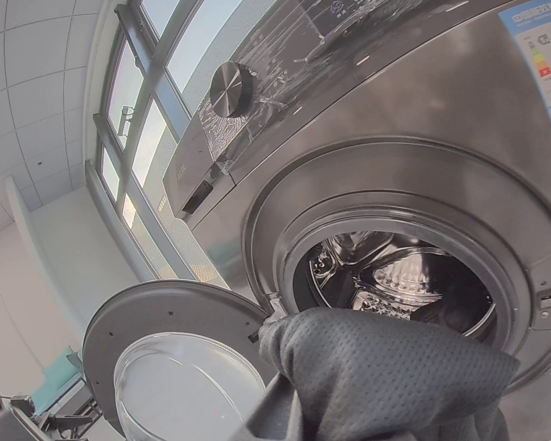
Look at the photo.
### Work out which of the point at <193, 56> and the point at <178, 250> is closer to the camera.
The point at <193, 56>.

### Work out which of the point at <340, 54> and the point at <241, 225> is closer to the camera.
The point at <340, 54>.

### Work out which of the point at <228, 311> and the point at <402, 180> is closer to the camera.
The point at <402, 180>.

